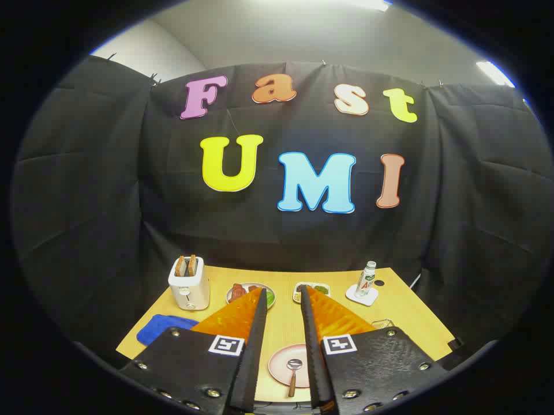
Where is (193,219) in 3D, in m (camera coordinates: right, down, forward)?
(-0.415, 0.066, 0.869)

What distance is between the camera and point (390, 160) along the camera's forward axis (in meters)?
0.781

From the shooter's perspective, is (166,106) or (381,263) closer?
(166,106)

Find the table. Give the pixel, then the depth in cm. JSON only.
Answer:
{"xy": [282, 325], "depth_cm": 51.8}

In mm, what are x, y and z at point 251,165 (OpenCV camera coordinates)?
(-111, -211, 810)

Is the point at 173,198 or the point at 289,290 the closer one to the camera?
the point at 289,290

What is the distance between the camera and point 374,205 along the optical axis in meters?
0.840

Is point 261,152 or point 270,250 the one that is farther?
point 270,250

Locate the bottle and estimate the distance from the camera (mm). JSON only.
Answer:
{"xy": [367, 278], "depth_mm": 659}

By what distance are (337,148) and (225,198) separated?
1.867 feet

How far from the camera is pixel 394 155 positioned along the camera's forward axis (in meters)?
0.773

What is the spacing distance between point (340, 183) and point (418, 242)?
2.128ft

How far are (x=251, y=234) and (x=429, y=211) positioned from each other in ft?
3.238

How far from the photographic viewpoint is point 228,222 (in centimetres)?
87.3

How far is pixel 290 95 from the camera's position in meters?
0.740

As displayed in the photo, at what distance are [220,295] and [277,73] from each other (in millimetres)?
1194

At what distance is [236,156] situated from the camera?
0.804m

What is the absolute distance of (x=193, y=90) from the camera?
0.726m

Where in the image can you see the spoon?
(294, 366)

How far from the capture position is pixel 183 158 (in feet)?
2.622
